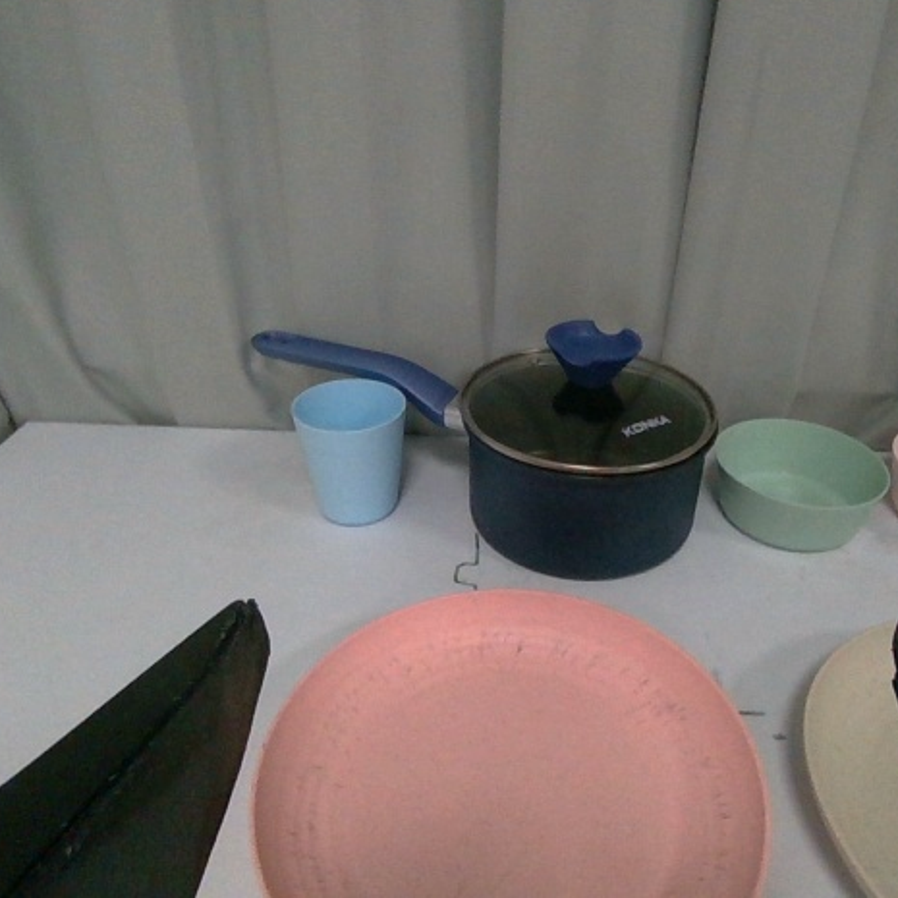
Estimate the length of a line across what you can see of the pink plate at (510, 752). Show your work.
Physical size ≈ 22.3 cm
Edges: (265, 743), (754, 743)
Apparent size = 754 - 265 = 489 px
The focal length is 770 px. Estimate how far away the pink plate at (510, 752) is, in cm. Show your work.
Depth = focal length * physical size / apparent size = 770 * 22.3 / 489 = 35.1 cm
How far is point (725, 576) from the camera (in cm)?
51.0
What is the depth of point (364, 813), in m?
0.35
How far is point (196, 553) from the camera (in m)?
0.52
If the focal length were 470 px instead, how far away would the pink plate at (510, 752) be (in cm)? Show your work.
Depth = focal length * physical size / apparent size = 470 * 22.3 / 489 = 21.4 cm
